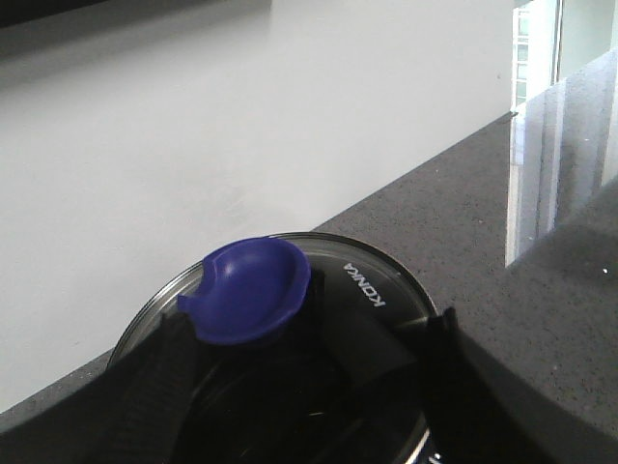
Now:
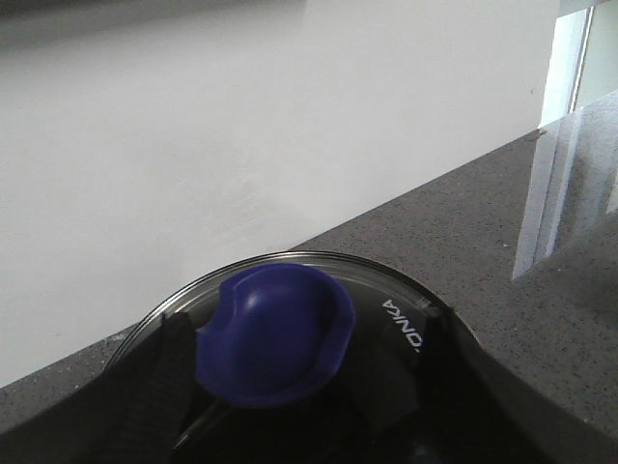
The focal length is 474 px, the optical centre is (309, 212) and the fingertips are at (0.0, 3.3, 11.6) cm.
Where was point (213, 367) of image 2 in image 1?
[204, 323]
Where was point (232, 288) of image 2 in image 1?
[212, 261]
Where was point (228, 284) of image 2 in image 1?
[209, 258]
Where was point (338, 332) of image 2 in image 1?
[298, 282]
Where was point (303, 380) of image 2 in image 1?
[269, 317]
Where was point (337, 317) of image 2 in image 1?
[296, 272]
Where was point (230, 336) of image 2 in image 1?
[214, 298]
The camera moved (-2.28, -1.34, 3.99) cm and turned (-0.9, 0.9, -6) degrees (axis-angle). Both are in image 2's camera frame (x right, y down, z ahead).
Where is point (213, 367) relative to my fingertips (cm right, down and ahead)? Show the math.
In image 1: (204, 323)
Lens distortion: small
With the camera's turn undone = (204, 323) rotated by (0.9, -0.9, 6) degrees = (186, 304)
Parallax in y = 304 − 367 = -63 px
Pixels from centre = 304 − 212 = 92 px
Depth = (focal length × move down − pixels from centre × move ahead) ÷ parallax = (474 × (-1.34) − 92 × 3.99) ÷ (-63) = (-635.16 − 367.08) ÷ (-63) = -1002.24 ÷ (-63) = 15.9 cm
Right of the camera = (x − centre x) × depth ÷ focal length = (213 − 309) × 15.9 ÷ 474 = -3.2 cm
Down from the camera = (y − centre y) × depth ÷ focal length = (367 − 212) × 15.9 ÷ 474 = 5.2 cm
Offset = (right, down, depth) − fingertips = (-3.2, 5.2, 15.9) − (0.0, 3.3, 11.6) = (-3.2, 1.9, 4.3) cm
Is that point where the fingertips would close? no
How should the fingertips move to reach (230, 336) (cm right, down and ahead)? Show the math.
In image 1: (214, 298)
Lens distortion: small
With the camera's turn undone = (214, 298) rotated by (0.9, -0.9, 6) degrees = (198, 280)
Parallax in y = 280 − 336 = -56 px
Pixels from centre = 280 − 212 = 68 px
Depth = (focal length × move down − pixels from centre × move ahead) ÷ parallax = (474 × (-1.34) − 68 × 3.99) ÷ (-56) = (-635.16 − 271.32) ÷ (-56) = -906.48 ÷ (-56) = 16.2 cm
Right of the camera = (x − centre x) × depth ÷ focal length = (230 − 309) × 16.2 ÷ 474 = -2.7 cm
Down from the camera = (y − centre y) × depth ÷ focal length = (336 − 212) × 16.2 ÷ 474 = 4.2 cm
Offset = (right, down, depth) − fingertips = (-2.7, 4.2, 16.2) − (0.0, 3.3, 11.6) = (-2.7, 0.9, 4.6) cm
Is that point where the fingertips would close? no
